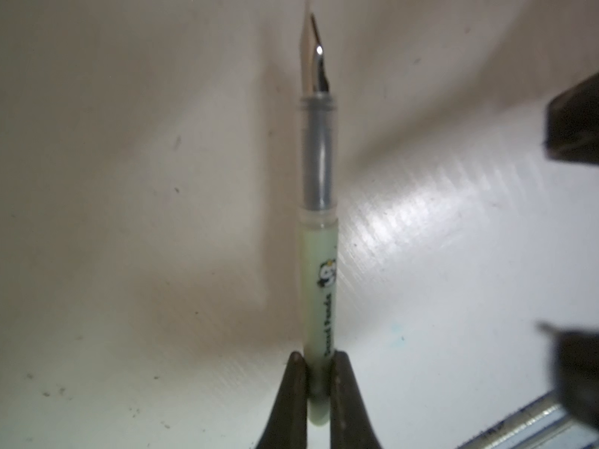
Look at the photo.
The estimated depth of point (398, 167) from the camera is 0.09 meters.
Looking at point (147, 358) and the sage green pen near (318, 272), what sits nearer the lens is the sage green pen near (318, 272).
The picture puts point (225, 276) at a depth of 0.10 meters.
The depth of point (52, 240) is 0.09 meters.
